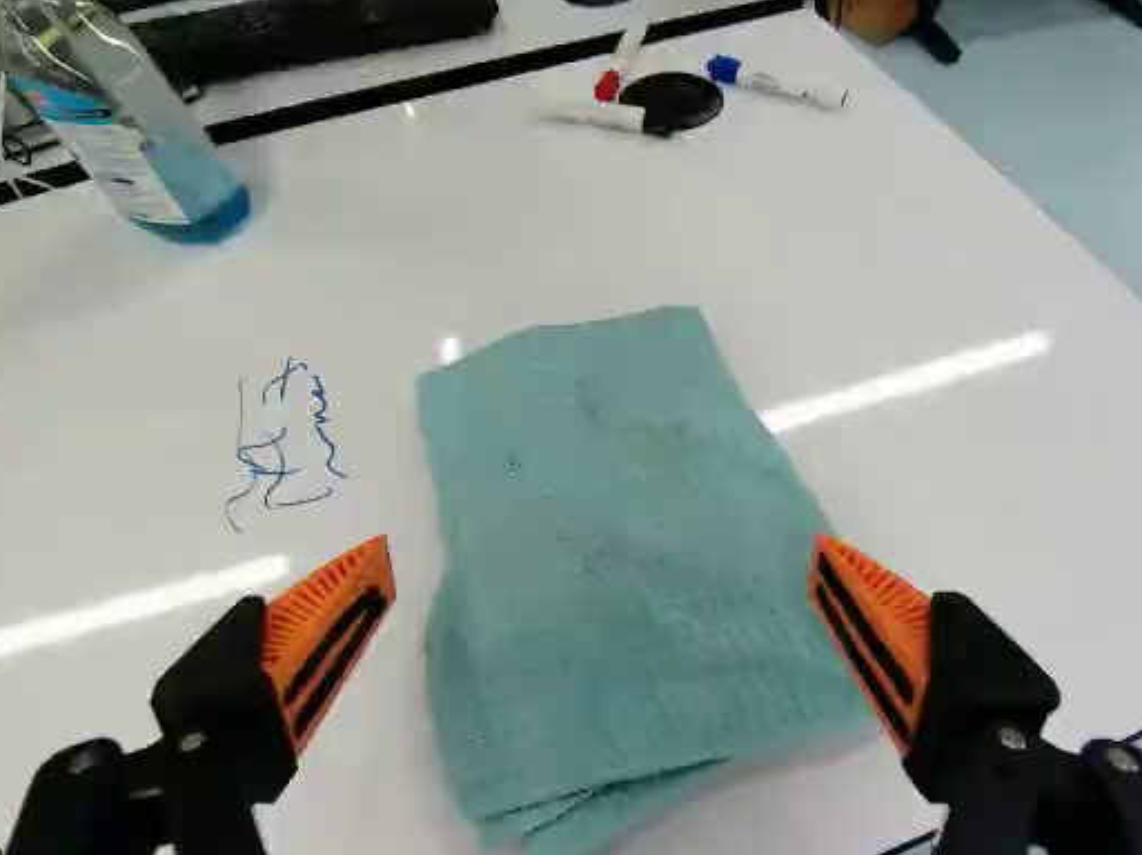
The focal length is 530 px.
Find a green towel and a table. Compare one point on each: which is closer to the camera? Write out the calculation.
Green towel: pixel (608, 633), depth ≈ 22.4 cm
Table: pixel (63, 430), depth ≈ 31.9 cm
Depths: 22.4 < 31.9
Closer to the camera: green towel
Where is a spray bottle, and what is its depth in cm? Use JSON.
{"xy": [154, 132], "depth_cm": 33.1}
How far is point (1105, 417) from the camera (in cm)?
28.8
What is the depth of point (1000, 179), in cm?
38.9
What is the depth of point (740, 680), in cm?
21.5
